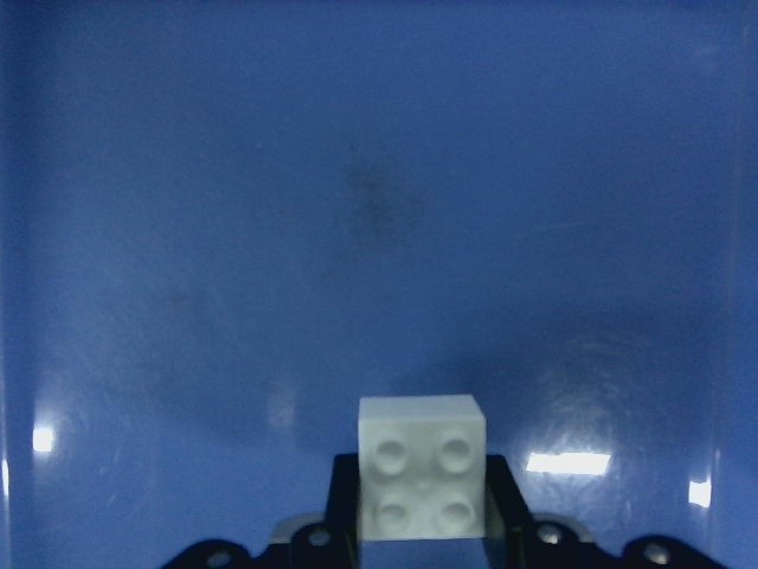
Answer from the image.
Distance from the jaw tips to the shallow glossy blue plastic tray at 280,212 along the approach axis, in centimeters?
Still 1.0 cm.
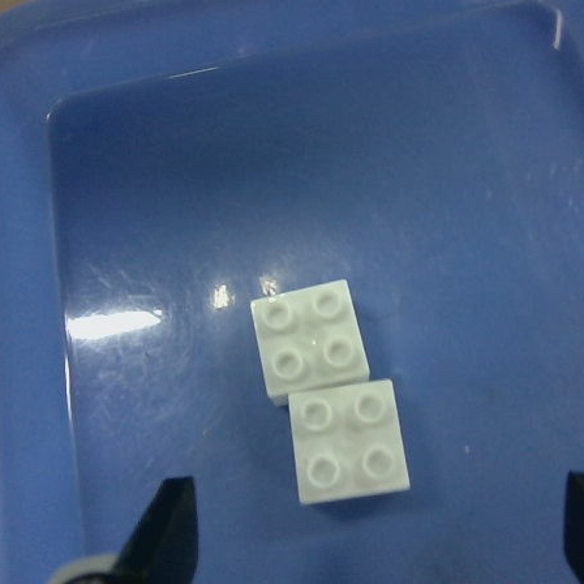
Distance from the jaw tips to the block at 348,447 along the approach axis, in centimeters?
Still 1.9 cm.
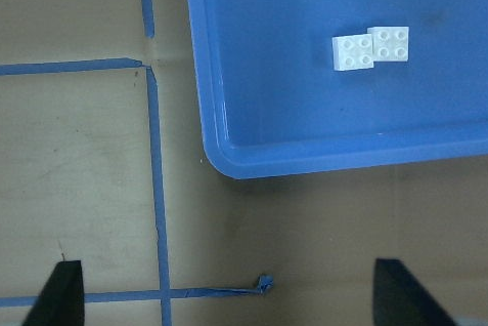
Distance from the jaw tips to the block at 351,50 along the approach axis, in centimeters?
Still 29.6 cm.
